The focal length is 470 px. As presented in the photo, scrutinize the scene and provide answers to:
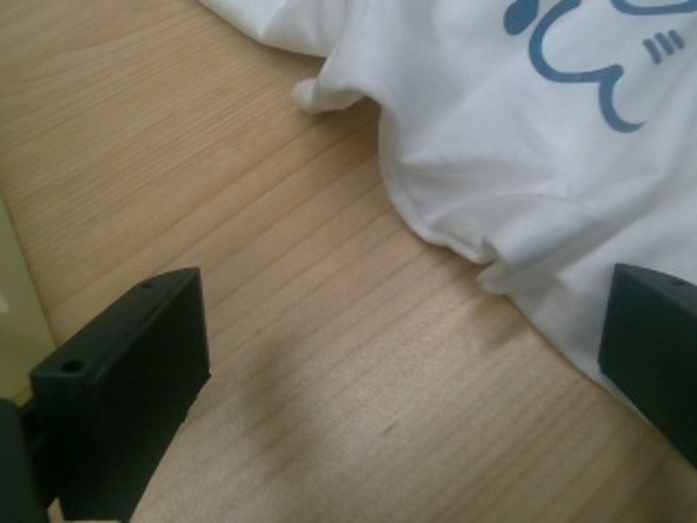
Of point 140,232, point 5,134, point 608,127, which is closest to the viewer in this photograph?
point 608,127

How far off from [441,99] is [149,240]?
9.1 cm

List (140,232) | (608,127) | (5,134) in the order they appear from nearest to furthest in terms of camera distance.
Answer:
(608,127)
(140,232)
(5,134)

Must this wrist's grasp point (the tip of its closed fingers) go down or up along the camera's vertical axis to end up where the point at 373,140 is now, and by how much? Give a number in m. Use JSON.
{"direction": "up", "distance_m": 0.043}

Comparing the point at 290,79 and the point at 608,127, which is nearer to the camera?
the point at 608,127

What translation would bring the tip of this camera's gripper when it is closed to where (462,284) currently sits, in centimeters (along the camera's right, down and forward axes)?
(1.7, -0.2, 0.2)

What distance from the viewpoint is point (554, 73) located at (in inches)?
4.86

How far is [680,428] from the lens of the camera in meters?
0.073

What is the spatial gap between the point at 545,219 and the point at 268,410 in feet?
0.244

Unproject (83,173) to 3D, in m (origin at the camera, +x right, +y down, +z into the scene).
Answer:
(-0.086, -0.029, 0.155)

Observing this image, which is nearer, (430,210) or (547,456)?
(547,456)

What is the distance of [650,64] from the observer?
126mm

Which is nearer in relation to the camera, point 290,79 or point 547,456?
point 547,456

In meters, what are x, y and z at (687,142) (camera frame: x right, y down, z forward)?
(0.073, -0.026, 0.101)

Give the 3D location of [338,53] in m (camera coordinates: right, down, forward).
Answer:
(-0.002, -0.044, 0.100)

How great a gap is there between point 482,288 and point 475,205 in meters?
0.021

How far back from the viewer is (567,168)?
0.103 metres

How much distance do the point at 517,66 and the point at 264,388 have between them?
0.109 m

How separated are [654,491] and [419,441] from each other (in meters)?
0.047

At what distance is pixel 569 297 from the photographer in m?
0.091

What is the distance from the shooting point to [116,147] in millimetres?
157

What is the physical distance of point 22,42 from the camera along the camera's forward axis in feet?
0.631

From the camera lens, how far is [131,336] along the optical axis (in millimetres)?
70

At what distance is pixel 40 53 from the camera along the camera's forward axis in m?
0.187

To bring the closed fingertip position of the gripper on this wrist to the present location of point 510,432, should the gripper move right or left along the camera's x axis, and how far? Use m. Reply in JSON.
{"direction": "right", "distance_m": 0.023}

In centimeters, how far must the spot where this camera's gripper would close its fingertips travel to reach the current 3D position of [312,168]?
4.8

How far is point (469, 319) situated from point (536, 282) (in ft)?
0.069
